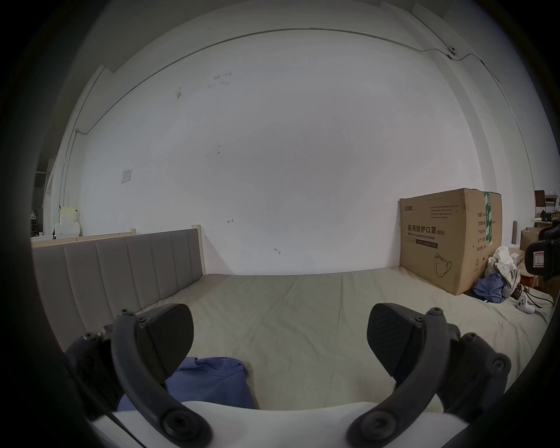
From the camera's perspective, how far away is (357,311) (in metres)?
0.560

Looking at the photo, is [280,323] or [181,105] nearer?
[280,323]

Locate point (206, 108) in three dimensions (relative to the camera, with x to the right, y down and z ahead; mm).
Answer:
(-681, -1070, 1172)

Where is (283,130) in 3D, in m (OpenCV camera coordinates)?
(0.020, -0.698, 1.105)

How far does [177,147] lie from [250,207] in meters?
0.938

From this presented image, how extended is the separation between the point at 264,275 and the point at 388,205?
1.034 metres

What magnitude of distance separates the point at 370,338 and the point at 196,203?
1361 millimetres

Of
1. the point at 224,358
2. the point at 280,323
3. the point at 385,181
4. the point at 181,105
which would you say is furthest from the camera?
the point at 181,105

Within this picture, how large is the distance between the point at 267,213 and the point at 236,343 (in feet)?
2.786

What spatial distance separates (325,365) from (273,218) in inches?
36.74

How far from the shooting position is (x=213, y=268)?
120.1 centimetres

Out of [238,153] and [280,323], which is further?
[238,153]

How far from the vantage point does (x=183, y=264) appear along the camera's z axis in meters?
0.929

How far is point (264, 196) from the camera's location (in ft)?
3.742

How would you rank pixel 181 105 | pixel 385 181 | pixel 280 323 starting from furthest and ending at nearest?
1. pixel 181 105
2. pixel 385 181
3. pixel 280 323

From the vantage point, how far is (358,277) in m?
0.928

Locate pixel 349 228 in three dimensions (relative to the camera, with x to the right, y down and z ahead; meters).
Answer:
(0.478, 0.027, 1.081)

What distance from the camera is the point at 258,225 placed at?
1.152 m

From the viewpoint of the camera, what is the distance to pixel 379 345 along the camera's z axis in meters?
0.064

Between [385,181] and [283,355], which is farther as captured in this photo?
[385,181]

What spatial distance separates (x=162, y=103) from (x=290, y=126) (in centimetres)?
157.4

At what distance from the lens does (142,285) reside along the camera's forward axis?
580 millimetres

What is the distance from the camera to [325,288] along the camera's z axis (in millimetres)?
831
